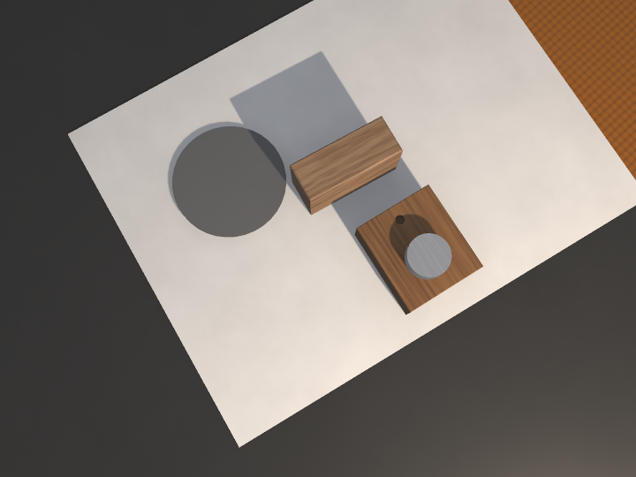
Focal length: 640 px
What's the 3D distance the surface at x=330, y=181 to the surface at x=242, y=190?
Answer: Approx. 0.09 m
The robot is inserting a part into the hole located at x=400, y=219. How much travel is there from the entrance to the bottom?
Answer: Approx. 0.01 m
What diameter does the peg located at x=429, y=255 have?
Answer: Approx. 0.03 m
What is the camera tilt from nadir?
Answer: Approx. 11 deg
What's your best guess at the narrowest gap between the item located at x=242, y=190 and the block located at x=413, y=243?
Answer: Approx. 0.07 m
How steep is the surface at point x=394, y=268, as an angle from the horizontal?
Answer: Approx. 0 deg
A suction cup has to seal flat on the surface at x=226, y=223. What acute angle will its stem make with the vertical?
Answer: Approx. 0 deg
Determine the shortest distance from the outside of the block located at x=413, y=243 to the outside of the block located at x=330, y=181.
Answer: Approx. 0.03 m
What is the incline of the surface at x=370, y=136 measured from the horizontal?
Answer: Approx. 0 deg
